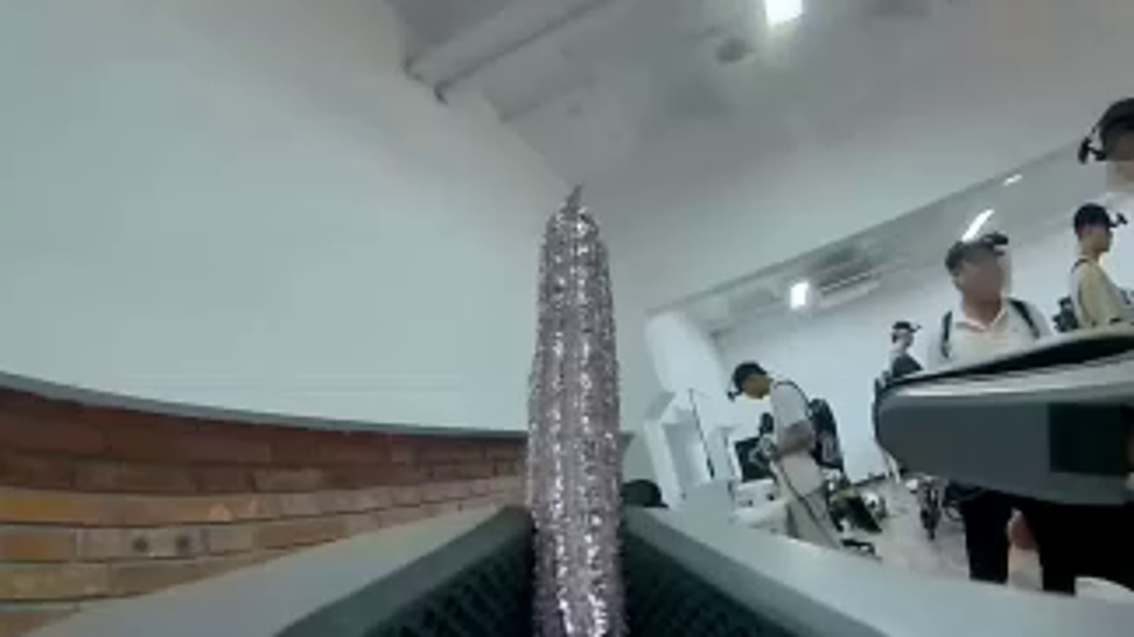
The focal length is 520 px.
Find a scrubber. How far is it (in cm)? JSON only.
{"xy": [575, 456], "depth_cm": 10.1}
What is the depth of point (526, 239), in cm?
266.6
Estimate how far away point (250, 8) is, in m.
1.245
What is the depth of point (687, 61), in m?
3.044
